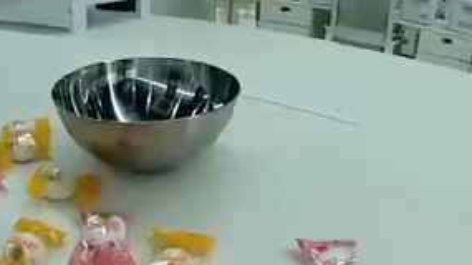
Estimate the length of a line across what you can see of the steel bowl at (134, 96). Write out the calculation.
Physical span ≈ 15.6 cm
Edges: (60, 115), (231, 115)
Apparent span = 231 - 60 = 171 px
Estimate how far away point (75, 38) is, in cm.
97.2
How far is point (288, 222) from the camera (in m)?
0.301
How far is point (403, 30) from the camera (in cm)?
211.4
